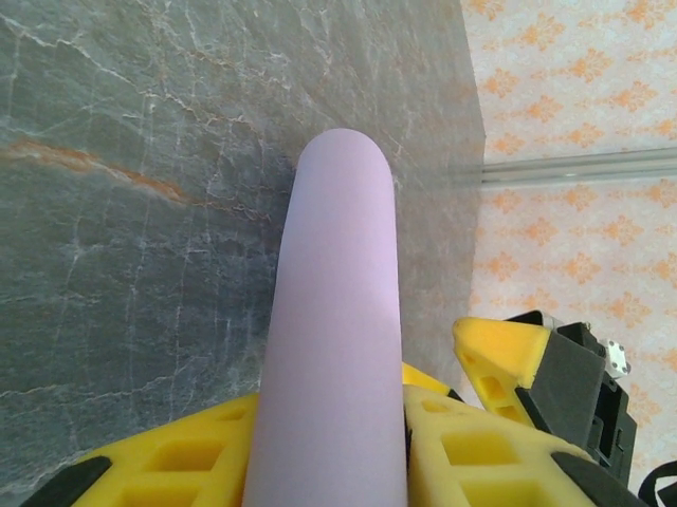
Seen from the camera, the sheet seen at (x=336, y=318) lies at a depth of 7.7 cm.
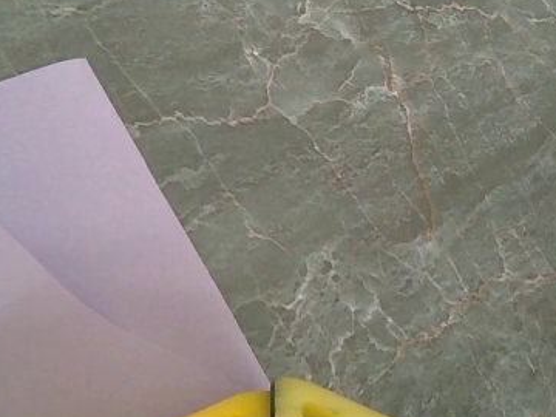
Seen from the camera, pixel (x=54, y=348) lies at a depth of 8.7 cm.
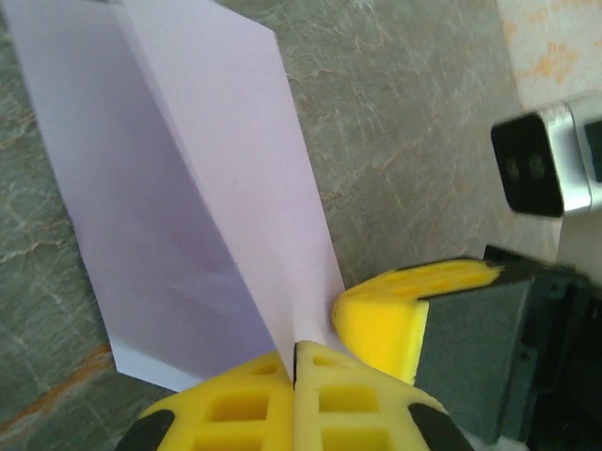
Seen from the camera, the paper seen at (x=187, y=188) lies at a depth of 11.5 cm.
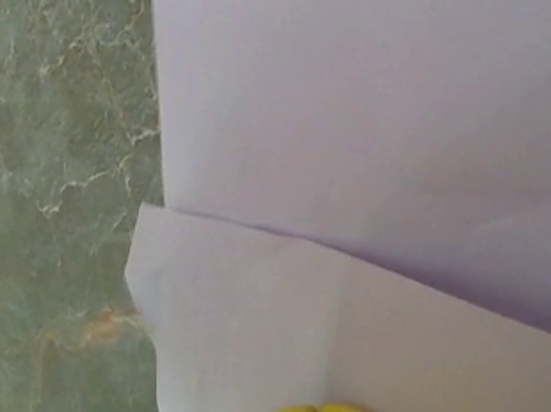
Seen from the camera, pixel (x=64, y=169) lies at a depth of 15.3 cm.
